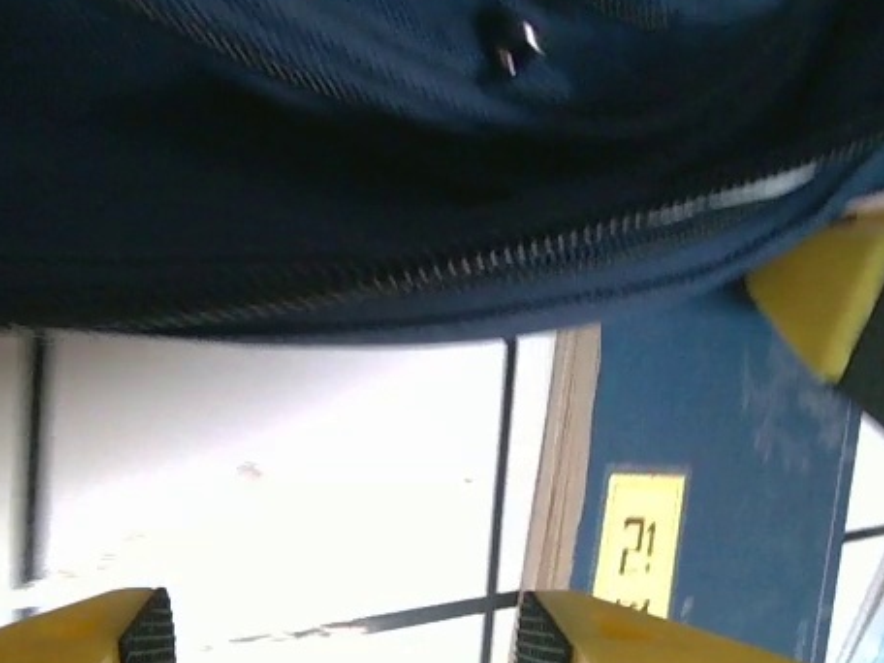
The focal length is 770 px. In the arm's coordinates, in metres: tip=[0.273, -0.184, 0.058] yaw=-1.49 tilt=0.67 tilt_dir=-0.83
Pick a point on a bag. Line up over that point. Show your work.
Bag: at (241, 109)
Going straight down, the gripper lands at: (193, 524)
Gap right in the picture ≈ 0.003 m
Gap up in the picture ≈ 0.069 m
Picture right, in the arm's axes = (cos(yaw), sin(yaw)) = (cos(-1.49), sin(-1.49)) = (0.081, -0.997)
Picture up, in the arm's axes = (-sin(yaw), cos(yaw)) = (0.997, 0.081)
Move = gap right · picture right + gap up · picture up = 0.003 · (0.081, -0.997) + 0.069 · (0.997, 0.081) = (0.069, 0.003) m
Goal = tip + move = (0.273, -0.184) + (0.069, 0.003) = (0.342, -0.181) m
Length of the move = √(0.069² + 0.003²) = 0.069 m
Lined up before the move (within 0.02 m)? 0.069 ≥ 0.02, so no
